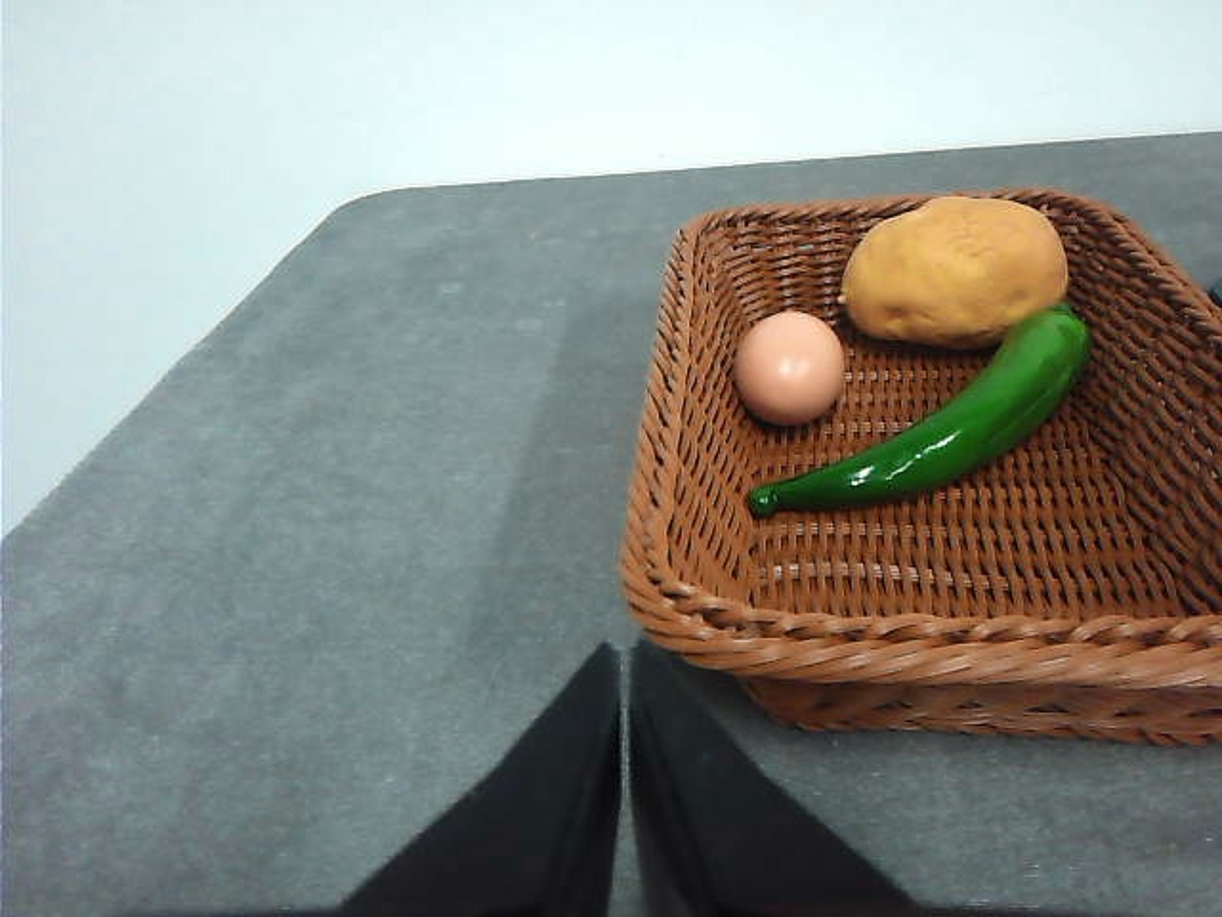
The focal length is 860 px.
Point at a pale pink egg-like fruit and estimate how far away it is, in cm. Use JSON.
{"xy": [791, 354], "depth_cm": 33.3}
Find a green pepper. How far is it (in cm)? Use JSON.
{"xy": [1028, 377], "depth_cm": 31.9}
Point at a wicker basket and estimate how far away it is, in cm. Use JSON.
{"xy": [1037, 597], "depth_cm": 27.1}
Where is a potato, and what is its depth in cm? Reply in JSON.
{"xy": [957, 268], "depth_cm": 35.4}
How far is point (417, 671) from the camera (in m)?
0.279
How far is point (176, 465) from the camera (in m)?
0.396
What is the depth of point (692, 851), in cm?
7.5
